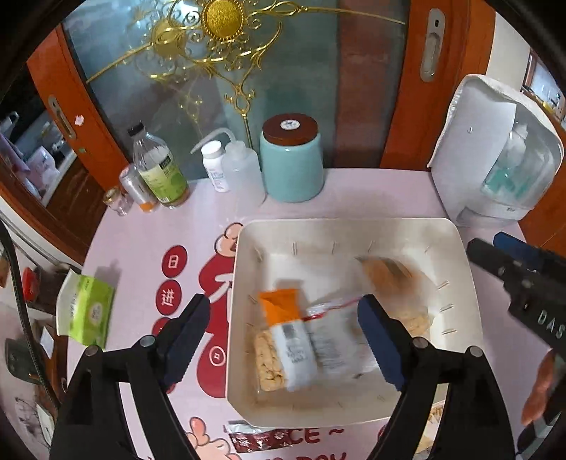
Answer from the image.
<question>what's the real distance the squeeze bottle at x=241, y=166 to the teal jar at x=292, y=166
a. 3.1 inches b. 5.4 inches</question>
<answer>a.</answer>
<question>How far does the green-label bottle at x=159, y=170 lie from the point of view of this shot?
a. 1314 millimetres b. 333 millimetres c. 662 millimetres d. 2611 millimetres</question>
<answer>b.</answer>
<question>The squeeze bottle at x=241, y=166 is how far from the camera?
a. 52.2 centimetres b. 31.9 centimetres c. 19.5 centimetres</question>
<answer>b.</answer>
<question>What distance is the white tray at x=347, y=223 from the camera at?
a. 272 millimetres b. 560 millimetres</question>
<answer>a.</answer>
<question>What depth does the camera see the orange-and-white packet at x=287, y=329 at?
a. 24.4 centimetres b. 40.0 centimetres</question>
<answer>a.</answer>
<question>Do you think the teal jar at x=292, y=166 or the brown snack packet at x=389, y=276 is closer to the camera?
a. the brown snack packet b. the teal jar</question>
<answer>a.</answer>
